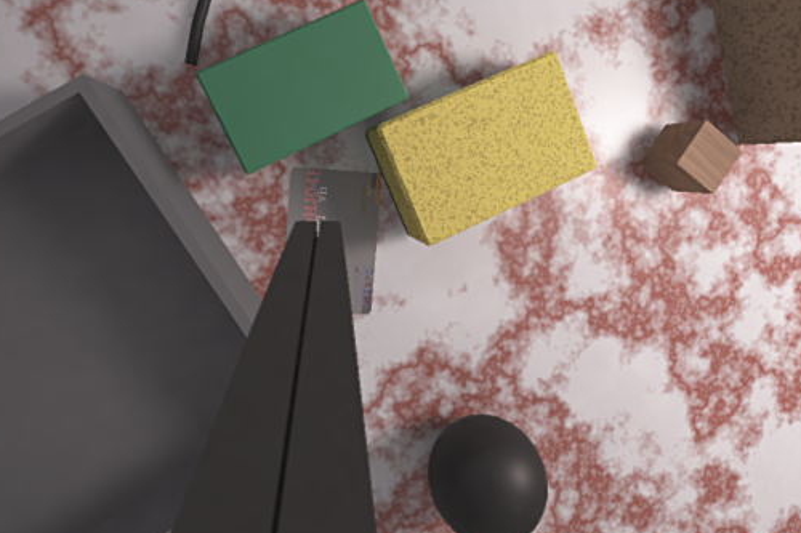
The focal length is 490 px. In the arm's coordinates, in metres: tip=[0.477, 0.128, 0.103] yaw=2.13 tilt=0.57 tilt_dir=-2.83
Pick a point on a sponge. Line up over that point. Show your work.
Sponge: at (483, 149)
Spot straight below the gripper: (298, 194)
Gap right in the picture ≈ 0.096 m
Gap up in the picture ≈ 0.026 m
Picture right, in the arm's axes = (cos(yaw), sin(yaw)) = (cos(2.13), sin(2.13)) = (-0.531, 0.848)
Picture up, in the arm's axes = (-sin(yaw), cos(yaw)) = (-0.848, -0.531)
Move = gap right · picture right + gap up · picture up = 0.096 · (-0.531, 0.848) + 0.026 · (-0.848, -0.531) = (-0.073, 0.068) m
Target = tip + move = (0.477, 0.128) + (-0.073, 0.068) = (0.404, 0.196) m
Length of the move = √((-0.073)² + 0.068²) = 0.100 m
Lined up to begin with (within 0.02 m)? 0.100 ≥ 0.02, so no
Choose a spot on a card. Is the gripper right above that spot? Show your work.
Card: at (356, 216)
Spot straight below the gripper: (298, 194)
Gap right in the picture ≈ 0.034 m
Gap up in the picture ≈ -0.013 m
Picture right, in the arm's axes = (cos(yaw), sin(yaw)) = (cos(2.13), sin(2.13)) = (-0.531, 0.848)
Picture up, in the arm's axes = (-sin(yaw), cos(yaw)) = (-0.848, -0.531)
Move = gap right · picture right + gap up · picture up = 0.034 · (-0.531, 0.848) + (-0.013) · (-0.848, -0.531) = (-0.007, 0.036) m
Target = tip + move = (0.477, 0.128) + (-0.007, 0.036) = (0.470, 0.164) m
Length of the move = √((-0.007)² + 0.036²) = 0.037 m
Lined up (within 0.02 m)? 0.037 ≥ 0.02, so no
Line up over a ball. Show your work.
Ball: at (487, 480)
Spot straight below the gripper: (298, 194)
Gap right in the picture ≈ 0.095 m
Gap up in the picture ≈ -0.144 m
Picture right, in the arm's axes = (cos(yaw), sin(yaw)) = (cos(2.13), sin(2.13)) = (-0.531, 0.848)
Picture up, in the arm's axes = (-sin(yaw), cos(yaw)) = (-0.848, -0.531)
Move = gap right · picture right + gap up · picture up = 0.095 · (-0.531, 0.848) + (-0.144) · (-0.848, -0.531) = (0.072, 0.157) m
Target = tip + move = (0.477, 0.128) + (0.072, 0.157) = (0.549, 0.285) m
Length of the move = √(0.072² + 0.157²) = 0.173 m
Lined up to begin with (within 0.02 m)? 0.173 ≥ 0.02, so no
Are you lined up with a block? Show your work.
Block: at (303, 87)
Spot straight below the gripper: (298, 194)
Gap right in the picture ≈ 0.001 m
Gap up in the picture ≈ 0.055 m
Picture right, in the arm's axes = (cos(yaw), sin(yaw)) = (cos(2.13), sin(2.13)) = (-0.531, 0.848)
Picture up, in the arm's axes = (-sin(yaw), cos(yaw)) = (-0.848, -0.531)
Move = gap right · picture right + gap up · picture up = 0.001 · (-0.531, 0.848) + 0.055 · (-0.848, -0.531) = (-0.047, -0.028) m
Target = tip + move = (0.477, 0.128) + (-0.047, -0.028) = (0.430, 0.100) m
Length of the move = √((-0.047)² + (-0.028)²) = 0.055 m
Lined up (within 0.02 m)? 0.055 ≥ 0.02, so no
